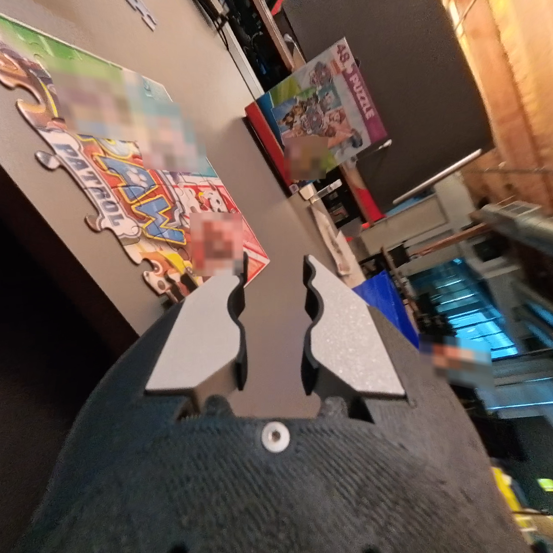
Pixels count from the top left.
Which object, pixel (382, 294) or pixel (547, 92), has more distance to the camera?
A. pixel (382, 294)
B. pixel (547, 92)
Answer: B.
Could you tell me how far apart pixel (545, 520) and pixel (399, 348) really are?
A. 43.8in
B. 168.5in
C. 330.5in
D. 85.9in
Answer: B.
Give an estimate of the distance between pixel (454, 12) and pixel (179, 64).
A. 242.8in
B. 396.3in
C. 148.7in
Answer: A.
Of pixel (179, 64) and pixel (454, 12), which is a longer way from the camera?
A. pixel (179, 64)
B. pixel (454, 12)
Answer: B.
